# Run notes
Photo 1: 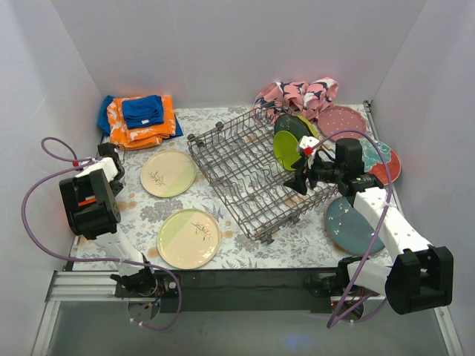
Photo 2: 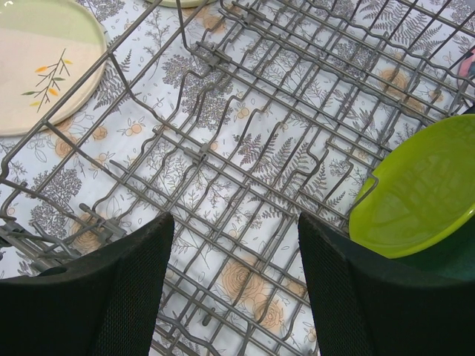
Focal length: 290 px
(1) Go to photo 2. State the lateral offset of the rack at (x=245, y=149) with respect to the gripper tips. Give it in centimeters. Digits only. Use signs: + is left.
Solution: -1.0
